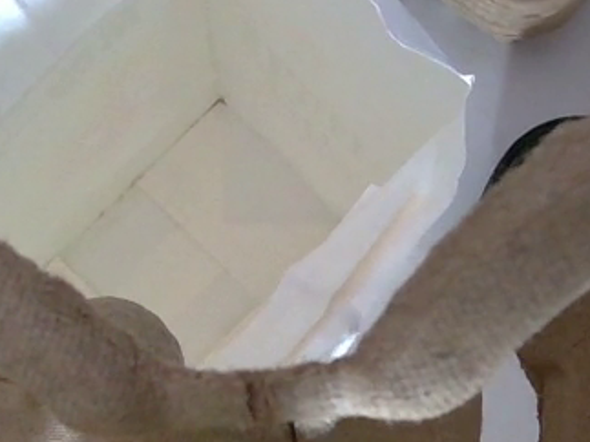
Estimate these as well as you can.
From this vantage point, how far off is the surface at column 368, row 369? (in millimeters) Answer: Close to 61 millimeters.
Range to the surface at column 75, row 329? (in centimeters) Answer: Estimated at 6.0 centimeters.
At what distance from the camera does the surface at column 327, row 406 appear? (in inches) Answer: The camera is 2.4 inches from the surface at column 327, row 406.
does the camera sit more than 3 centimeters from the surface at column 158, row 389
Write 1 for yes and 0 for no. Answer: 1
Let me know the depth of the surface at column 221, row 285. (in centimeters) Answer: Approximately 42.7 centimeters.
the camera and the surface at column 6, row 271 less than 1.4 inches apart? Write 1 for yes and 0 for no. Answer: 0
